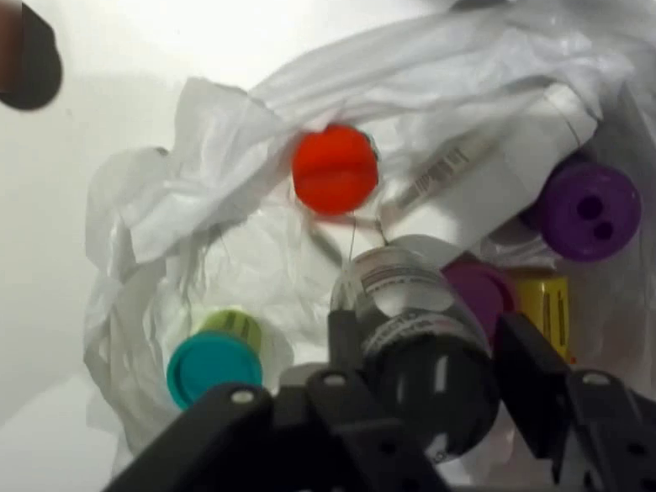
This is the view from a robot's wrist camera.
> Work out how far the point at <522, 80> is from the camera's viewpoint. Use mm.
approx. 274 millimeters
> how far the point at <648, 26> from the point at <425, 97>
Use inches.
approx. 3.7 inches
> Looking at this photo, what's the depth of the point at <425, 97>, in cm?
approx. 28.5 centimeters
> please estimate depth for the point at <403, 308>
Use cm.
approx. 17.0 centimeters
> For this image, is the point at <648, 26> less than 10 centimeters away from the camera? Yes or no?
no
